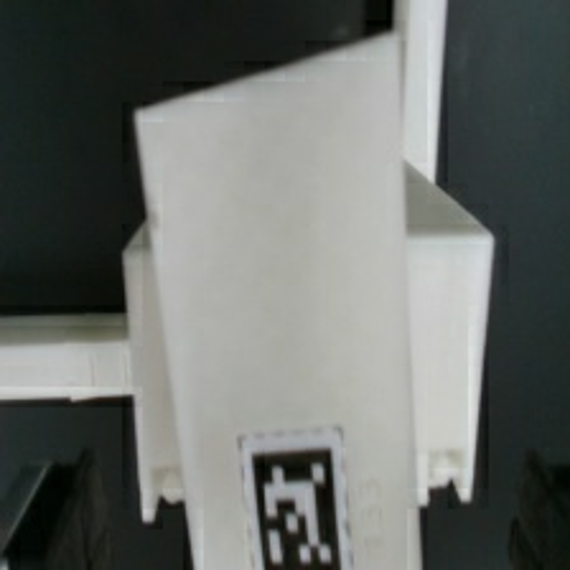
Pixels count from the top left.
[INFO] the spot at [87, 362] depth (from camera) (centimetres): 24.8
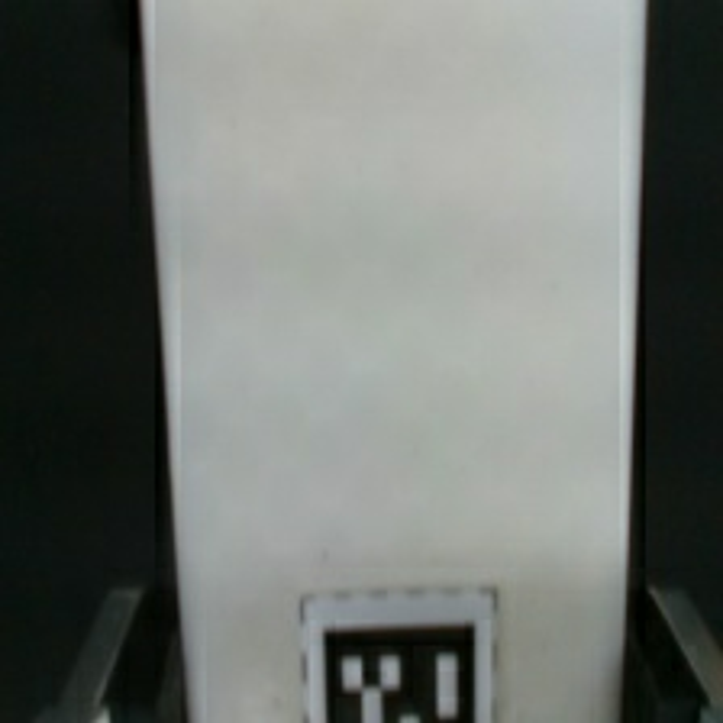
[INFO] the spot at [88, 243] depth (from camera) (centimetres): 22.1
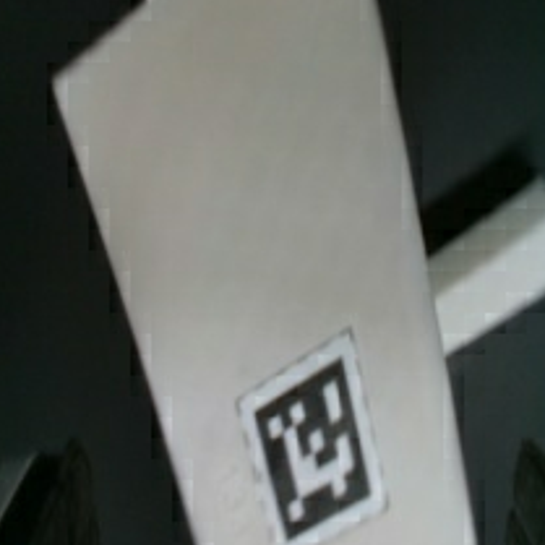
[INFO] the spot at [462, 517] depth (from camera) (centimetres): 8.9
